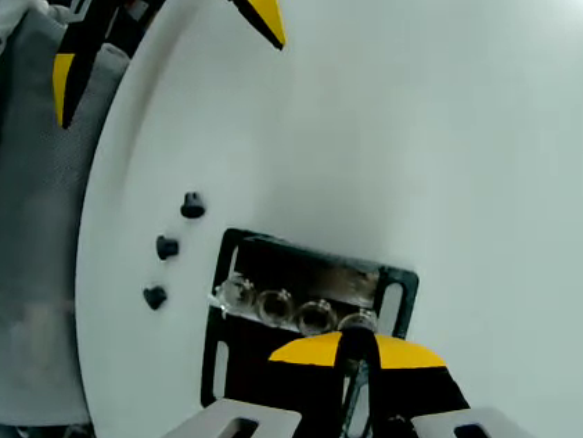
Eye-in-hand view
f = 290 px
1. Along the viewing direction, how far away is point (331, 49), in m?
0.211 m
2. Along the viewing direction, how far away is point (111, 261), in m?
0.238 m
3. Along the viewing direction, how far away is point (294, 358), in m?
0.089 m
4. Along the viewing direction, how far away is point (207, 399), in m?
0.201 m
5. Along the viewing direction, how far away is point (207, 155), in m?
0.223 m
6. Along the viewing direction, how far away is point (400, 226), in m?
0.187 m
